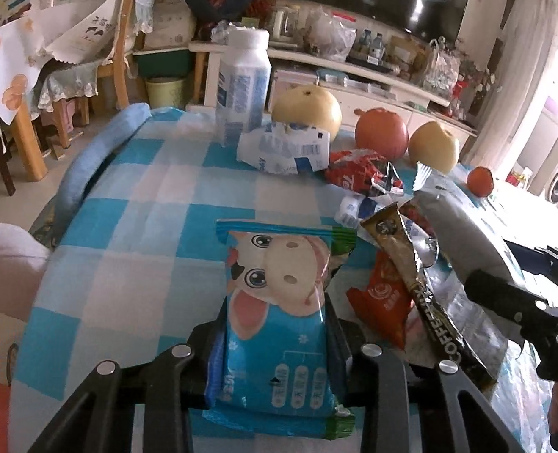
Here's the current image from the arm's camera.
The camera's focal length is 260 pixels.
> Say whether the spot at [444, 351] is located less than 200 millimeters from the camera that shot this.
yep
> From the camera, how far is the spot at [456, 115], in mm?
Maybe 1286 millimeters.
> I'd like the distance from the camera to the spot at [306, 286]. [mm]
Its depth is about 105 millimeters.
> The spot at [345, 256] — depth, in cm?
That's 13.0 centimeters.
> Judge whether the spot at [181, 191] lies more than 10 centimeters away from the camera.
yep
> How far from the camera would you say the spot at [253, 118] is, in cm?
Maybe 26.6 centimeters.
